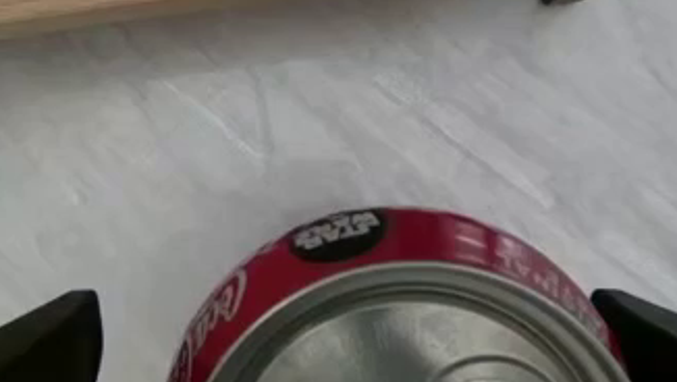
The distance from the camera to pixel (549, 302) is 8.3cm.
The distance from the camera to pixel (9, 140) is 19.6cm.
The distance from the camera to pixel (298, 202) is 19.9cm.
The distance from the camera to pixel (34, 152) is 19.6cm.
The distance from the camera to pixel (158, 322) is 19.7cm.
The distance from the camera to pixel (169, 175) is 19.8cm.
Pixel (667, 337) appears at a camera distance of 9.2cm.
